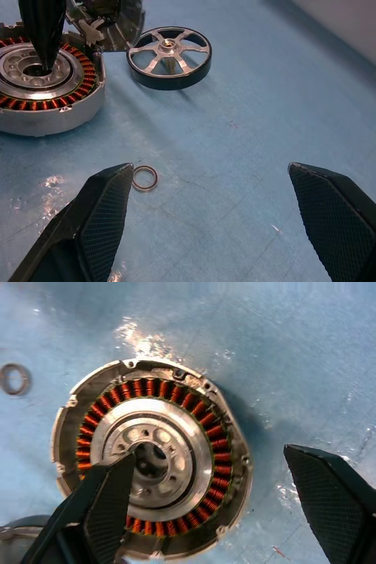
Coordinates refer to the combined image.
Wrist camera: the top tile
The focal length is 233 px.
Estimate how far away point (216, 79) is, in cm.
27.0
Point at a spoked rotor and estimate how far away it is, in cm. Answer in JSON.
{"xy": [169, 55], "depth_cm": 22.3}
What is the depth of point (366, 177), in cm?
25.6
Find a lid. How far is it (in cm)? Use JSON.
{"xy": [115, 23], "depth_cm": 16.6}
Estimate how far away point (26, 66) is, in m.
0.167
